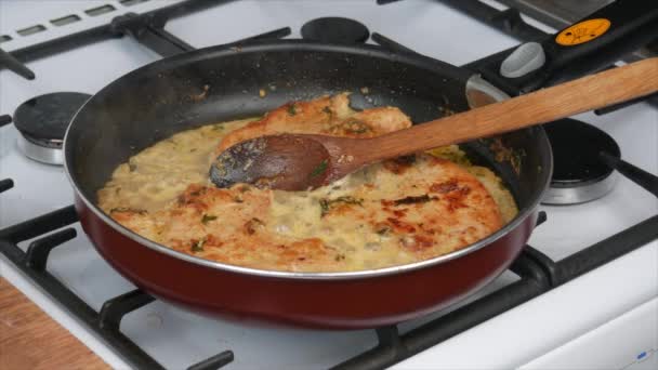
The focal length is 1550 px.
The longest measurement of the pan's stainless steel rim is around 0.243 meters.
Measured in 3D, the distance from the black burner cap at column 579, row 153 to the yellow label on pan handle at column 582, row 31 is 0.081 meters.
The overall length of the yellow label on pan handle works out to 0.037 meters.
